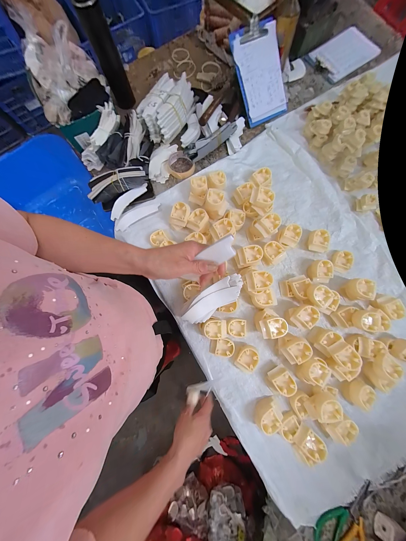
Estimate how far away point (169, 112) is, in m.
0.536
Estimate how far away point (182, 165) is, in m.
0.557
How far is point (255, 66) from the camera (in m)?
0.554
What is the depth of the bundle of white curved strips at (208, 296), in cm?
42.9
